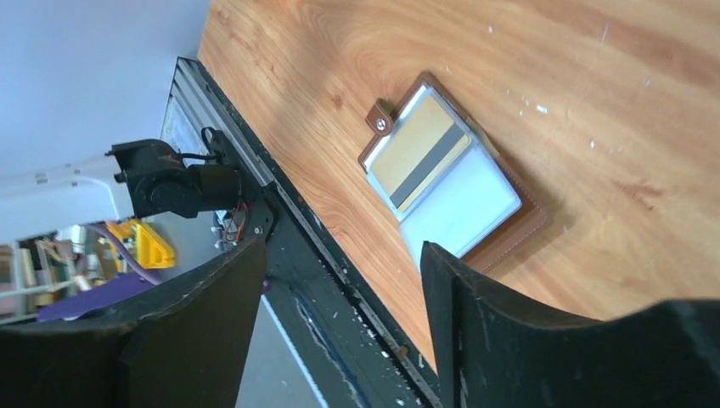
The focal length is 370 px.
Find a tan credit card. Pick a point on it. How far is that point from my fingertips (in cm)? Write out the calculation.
Where the fingertips would meet: pixel (341, 246), depth ≈ 14.9 cm
Tan credit card: pixel (428, 142), depth ≈ 28.6 cm
Ahead = object depth - fingertip depth = 28.6 - 14.9 = 13.7 cm
Right of the fingertips ≈ 6.2 cm
Down from the fingertips ≈ -6.5 cm
Distance = √(ahead² + right² + down²) = √(13.7² + 6.2² + (-6.5)²) = 16.4 cm
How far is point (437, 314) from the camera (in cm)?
11.4
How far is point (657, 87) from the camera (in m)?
0.20
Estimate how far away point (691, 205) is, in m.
0.19
